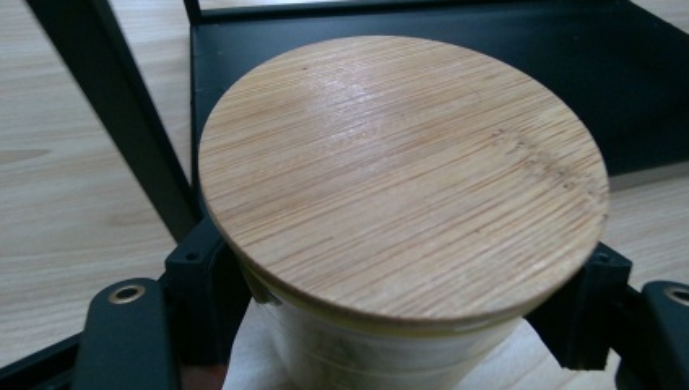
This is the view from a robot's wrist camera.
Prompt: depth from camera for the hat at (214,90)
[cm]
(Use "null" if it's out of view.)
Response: null

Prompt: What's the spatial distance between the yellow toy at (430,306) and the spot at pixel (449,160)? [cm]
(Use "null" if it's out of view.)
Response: null

